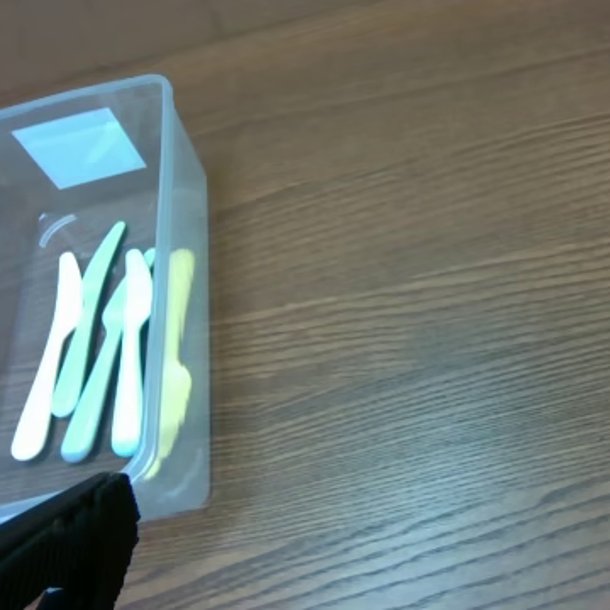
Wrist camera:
### Range to the knife at [73, 371]?
Options: 823 mm | 393 mm | 569 mm
393 mm

### How far must you still advance to be level with the white plastic utensil at [31, 432]?
Options: 163 mm | 229 mm
229 mm

### Give me the side offset to the knife at [73, 371], measured from the fingertips.
Options: left by 227 mm | right by 227 mm
left by 227 mm

### From the wrist camera, does the white plastic utensil at [31, 432] show up left or right of the gripper?
Options: right | left
left

